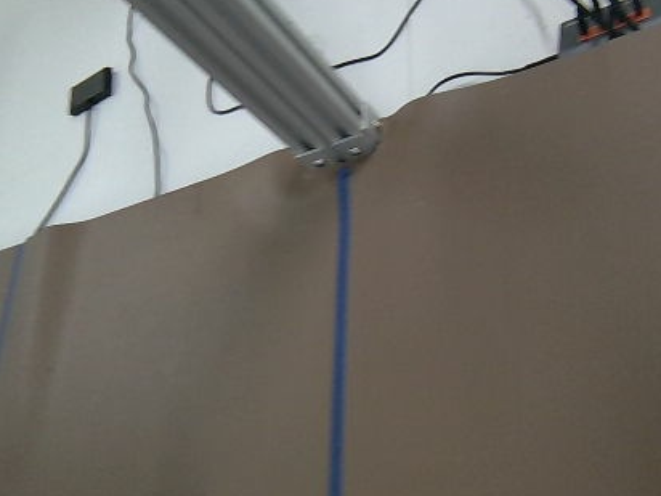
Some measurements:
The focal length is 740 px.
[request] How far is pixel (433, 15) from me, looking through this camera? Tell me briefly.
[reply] About 76.2 cm from the camera.
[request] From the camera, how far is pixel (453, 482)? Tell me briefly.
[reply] Roughly 44.9 cm.
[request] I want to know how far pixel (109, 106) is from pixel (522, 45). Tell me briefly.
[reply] That's roughly 58.9 cm.
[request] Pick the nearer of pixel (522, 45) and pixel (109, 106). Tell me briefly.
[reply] Closer: pixel (522, 45)
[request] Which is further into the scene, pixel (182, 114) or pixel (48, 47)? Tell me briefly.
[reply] It would be pixel (48, 47).
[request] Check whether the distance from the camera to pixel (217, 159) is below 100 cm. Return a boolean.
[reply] true
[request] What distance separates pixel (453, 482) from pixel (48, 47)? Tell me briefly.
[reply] They're about 100.7 cm apart.
